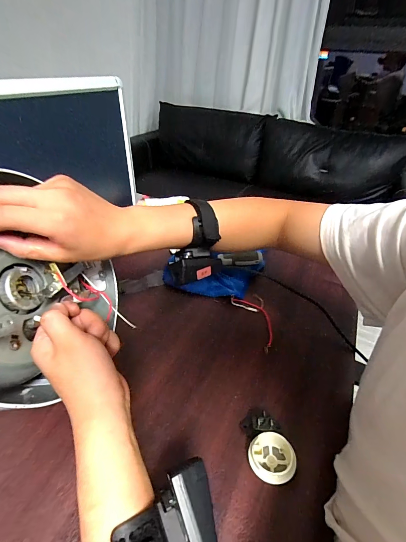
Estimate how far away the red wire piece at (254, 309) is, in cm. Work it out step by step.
Edges: (231, 297), (269, 350)
Physical size ≈ 10.8 cm
Apparent size = sqrt((269 - 231)^2 + (350 - 297)^2) = 65 px
Focal length ≈ 280 px
Depth = focal length * physical size / apparent size = 280 * 10.8 / 65 = 46.5 cm
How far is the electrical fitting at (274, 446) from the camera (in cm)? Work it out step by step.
Edges: (264, 411), (264, 482)
Physical size ≈ 7.9 cm
Apparent size = 482 - 411 = 71 px
Depth = focal length * physical size / apparent size = 280 * 7.9 / 71 = 31.2 cm
